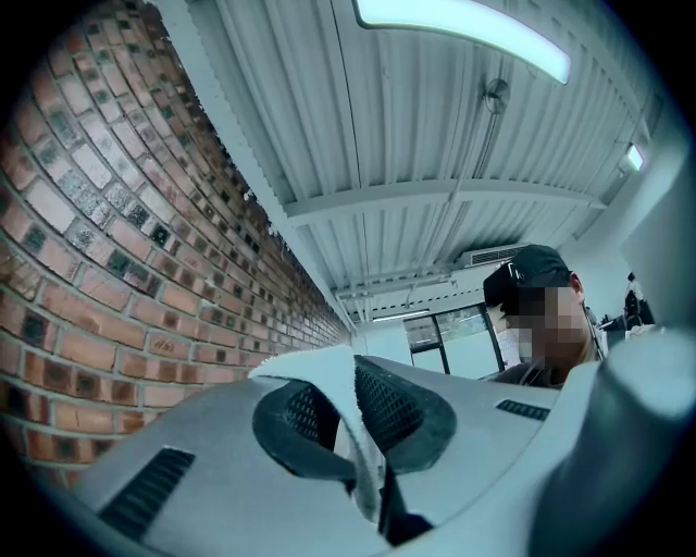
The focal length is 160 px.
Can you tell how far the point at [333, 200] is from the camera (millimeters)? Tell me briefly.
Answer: Seen from the camera, the point at [333, 200] lies at a depth of 1205 mm.
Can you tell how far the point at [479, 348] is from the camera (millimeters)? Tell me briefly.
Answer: Seen from the camera, the point at [479, 348] lies at a depth of 3437 mm.
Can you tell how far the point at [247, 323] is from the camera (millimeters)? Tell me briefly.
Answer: Seen from the camera, the point at [247, 323] lies at a depth of 561 mm.
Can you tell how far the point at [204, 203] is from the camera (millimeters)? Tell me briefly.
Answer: Seen from the camera, the point at [204, 203] lies at a depth of 410 mm.
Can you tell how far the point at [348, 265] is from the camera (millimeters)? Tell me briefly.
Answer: Seen from the camera, the point at [348, 265] lies at a depth of 2187 mm.
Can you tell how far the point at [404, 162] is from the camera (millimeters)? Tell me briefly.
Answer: Seen from the camera, the point at [404, 162] lies at a depth of 1067 mm.
